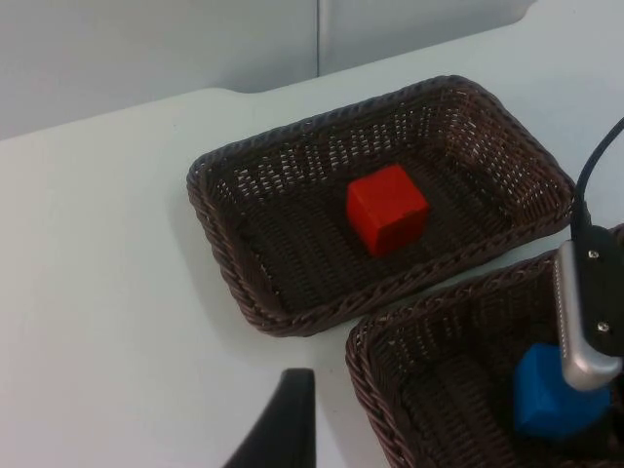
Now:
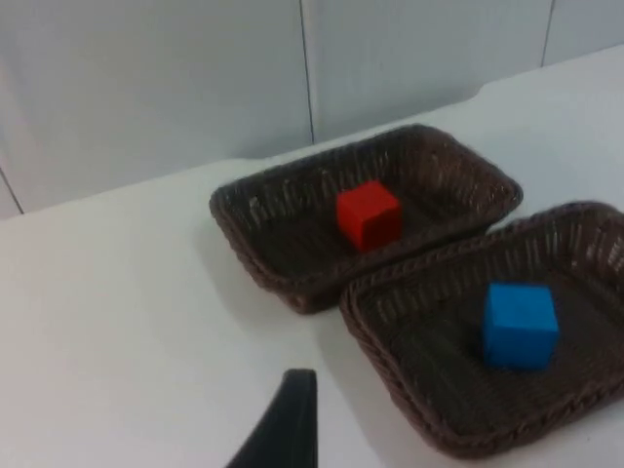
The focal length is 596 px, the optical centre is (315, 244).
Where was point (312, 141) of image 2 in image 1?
[317, 68]
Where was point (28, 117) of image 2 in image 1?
out of view
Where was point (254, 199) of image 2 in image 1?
[244, 172]
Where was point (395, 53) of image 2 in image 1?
out of view
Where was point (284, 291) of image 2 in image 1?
[278, 331]
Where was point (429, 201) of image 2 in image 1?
[458, 180]
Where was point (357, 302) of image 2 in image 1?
[367, 353]
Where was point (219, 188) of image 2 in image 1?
[200, 159]
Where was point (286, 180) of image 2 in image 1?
[284, 148]
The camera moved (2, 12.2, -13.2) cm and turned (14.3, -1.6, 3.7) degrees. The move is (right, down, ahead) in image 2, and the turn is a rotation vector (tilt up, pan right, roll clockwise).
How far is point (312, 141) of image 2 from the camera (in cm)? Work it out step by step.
In image 1: (317, 68)
Lens distortion: small
Without the rotation = (317, 68) rotated by (-14.3, 1.6, -3.7) degrees = (327, 221)
Parallax in y = 221 − 141 = 80 px
Pixels from centre = 221 − 244 = -23 px
Depth = (focal length × move down − pixels from centre × move ahead) / parallax = (596 × 12.2 − (-23) × (-13.2)) / 80 = (7271.2 − 303.6) / 80 = 6967.6 / 80 = 87.1 cm
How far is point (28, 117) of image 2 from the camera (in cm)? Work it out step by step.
In image 1: out of view, so can't triangulate
Depth by eye ≈ 68.5 cm
